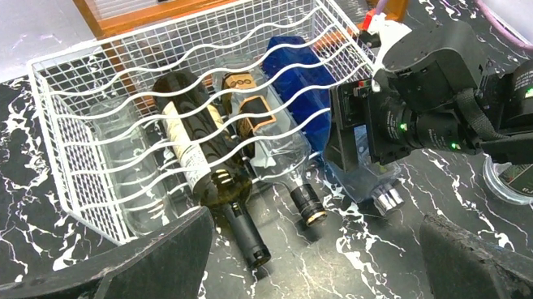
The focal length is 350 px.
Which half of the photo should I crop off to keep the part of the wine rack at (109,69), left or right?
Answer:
Right.
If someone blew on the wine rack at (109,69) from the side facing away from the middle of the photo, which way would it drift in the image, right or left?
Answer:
Right.
